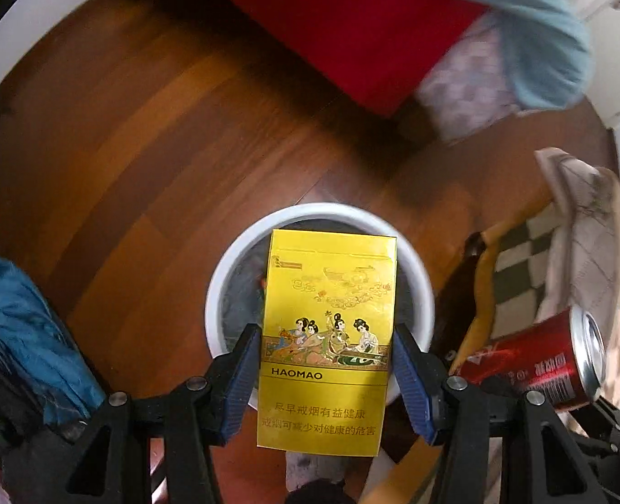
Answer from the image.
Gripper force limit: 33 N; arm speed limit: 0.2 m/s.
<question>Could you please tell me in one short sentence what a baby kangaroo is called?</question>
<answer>A baby kangaroo is called a joey.</answer>
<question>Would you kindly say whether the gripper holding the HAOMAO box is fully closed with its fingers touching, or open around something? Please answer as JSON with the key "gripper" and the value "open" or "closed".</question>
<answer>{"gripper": "open"}</answer>
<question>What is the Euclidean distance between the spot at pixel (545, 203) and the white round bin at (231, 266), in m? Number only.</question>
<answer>0.604</answer>
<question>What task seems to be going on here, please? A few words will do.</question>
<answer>Dropping a box into a bin</answer>
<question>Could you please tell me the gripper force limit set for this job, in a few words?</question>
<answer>33 N</answer>
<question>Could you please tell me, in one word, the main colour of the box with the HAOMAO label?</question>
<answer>Yellow</answer>
